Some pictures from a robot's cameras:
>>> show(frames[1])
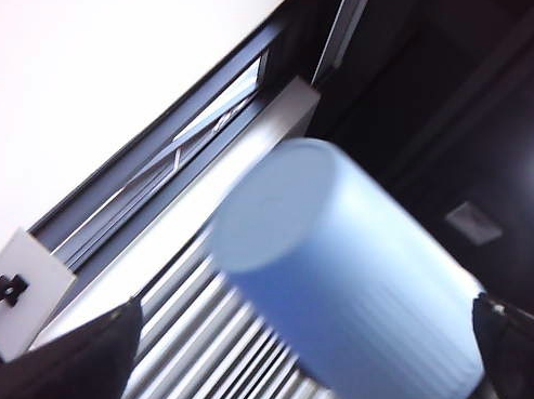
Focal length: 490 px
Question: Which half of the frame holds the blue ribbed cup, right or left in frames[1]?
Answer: Right

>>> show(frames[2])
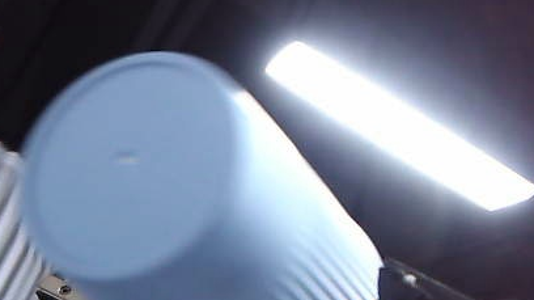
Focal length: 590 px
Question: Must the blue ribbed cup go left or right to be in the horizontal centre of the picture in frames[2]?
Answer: Right

